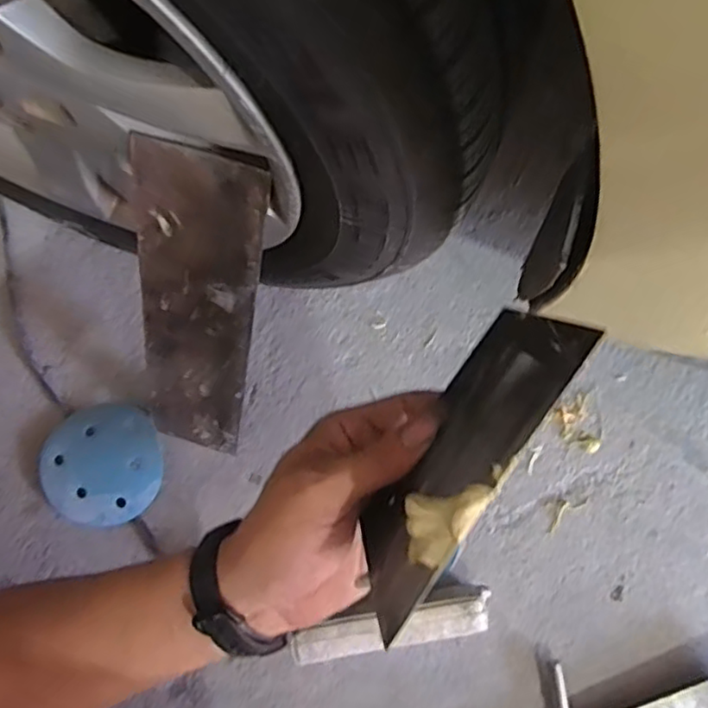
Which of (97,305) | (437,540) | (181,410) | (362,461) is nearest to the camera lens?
(437,540)

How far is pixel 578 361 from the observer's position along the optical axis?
0.831ft

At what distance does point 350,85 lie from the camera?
0.840 feet

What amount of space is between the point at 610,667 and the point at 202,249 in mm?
514

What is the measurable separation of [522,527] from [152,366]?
1.228 feet

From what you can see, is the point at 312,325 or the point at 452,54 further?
the point at 312,325

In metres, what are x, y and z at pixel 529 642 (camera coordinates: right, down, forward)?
(0.162, 0.266, 0.607)

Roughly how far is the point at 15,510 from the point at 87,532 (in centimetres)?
6.8

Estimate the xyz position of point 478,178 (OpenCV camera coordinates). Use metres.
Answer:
(0.066, -0.093, 0.343)

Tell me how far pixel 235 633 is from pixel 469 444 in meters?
0.143

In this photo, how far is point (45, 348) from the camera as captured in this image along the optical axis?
2.118 ft

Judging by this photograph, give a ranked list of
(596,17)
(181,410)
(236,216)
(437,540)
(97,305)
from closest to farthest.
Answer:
(596,17)
(437,540)
(236,216)
(181,410)
(97,305)

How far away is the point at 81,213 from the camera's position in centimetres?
59.8

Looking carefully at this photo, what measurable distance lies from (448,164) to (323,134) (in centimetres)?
6.3

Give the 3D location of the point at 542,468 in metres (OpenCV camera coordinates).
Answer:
(0.184, 0.112, 0.640)

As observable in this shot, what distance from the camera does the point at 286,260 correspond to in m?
0.485

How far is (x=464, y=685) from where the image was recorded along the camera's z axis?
60.0 cm

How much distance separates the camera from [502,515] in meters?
0.632

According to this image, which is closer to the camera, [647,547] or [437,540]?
[437,540]

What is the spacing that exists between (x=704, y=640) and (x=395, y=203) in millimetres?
537

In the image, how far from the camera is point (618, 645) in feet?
1.989

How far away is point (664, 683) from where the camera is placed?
588 mm

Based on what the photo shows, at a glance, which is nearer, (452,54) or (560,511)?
(452,54)
